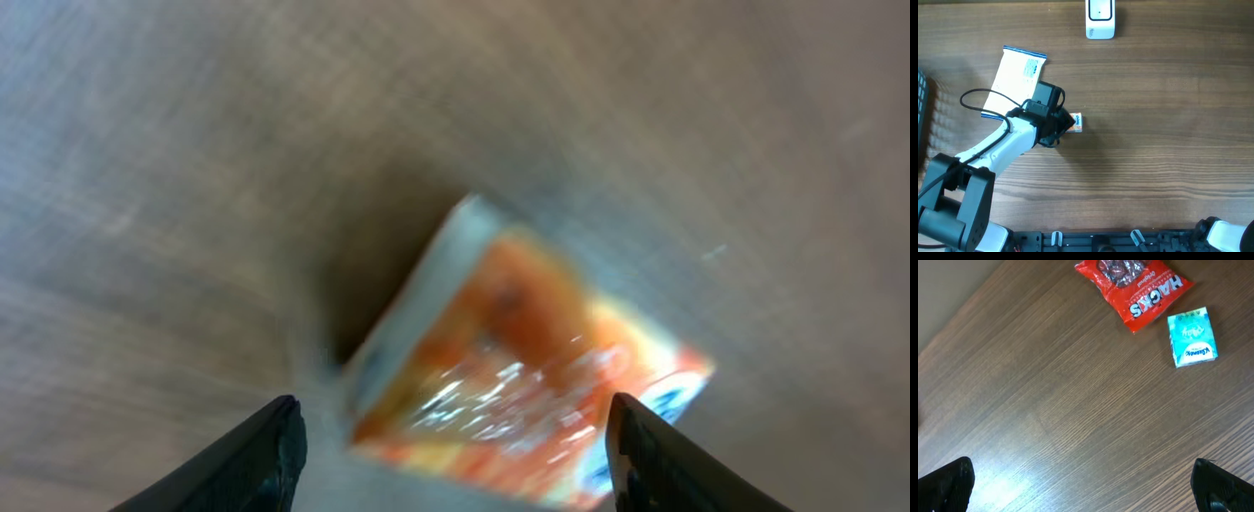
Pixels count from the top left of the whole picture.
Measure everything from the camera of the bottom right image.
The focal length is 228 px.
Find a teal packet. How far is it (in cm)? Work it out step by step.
Position in the image: (1193, 335)
Edge pixels: (1186, 312), (1197, 362)
Size in the image = √((1197 − 1186)² + (362 − 312)²) = 51 px
True size ≈ 7.4 cm
Depth = focal length × true size / size in the image = 228 × 7.4 / 51 = 33.1 cm
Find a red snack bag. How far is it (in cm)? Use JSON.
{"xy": [1133, 288], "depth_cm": 35.0}
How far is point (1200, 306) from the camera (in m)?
0.343
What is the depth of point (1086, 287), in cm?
40.7
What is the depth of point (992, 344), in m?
0.453
